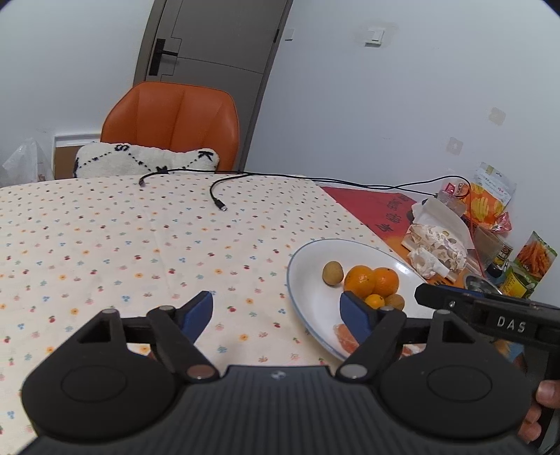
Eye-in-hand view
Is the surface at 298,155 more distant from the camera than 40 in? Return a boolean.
true
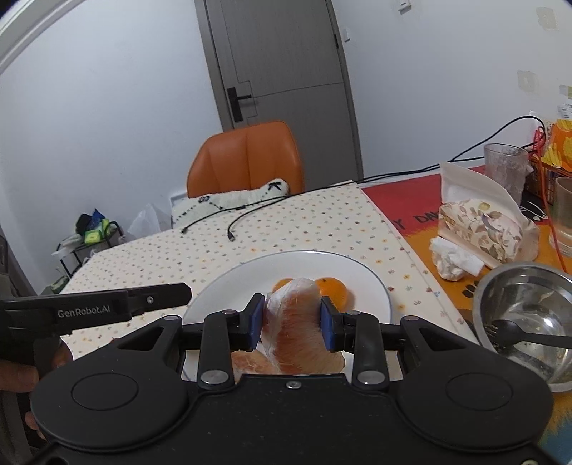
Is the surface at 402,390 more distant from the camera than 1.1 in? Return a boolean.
true
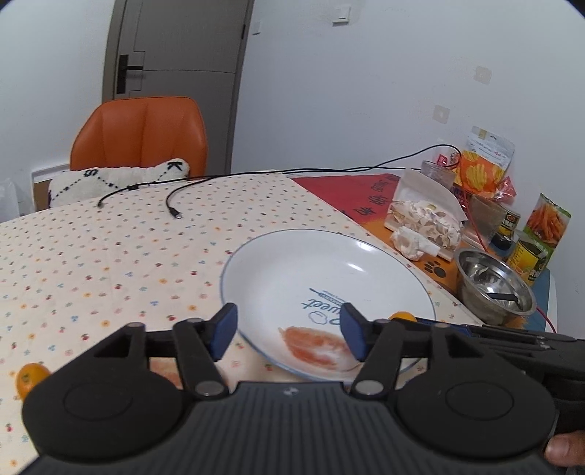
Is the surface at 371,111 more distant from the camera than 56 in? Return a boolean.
false
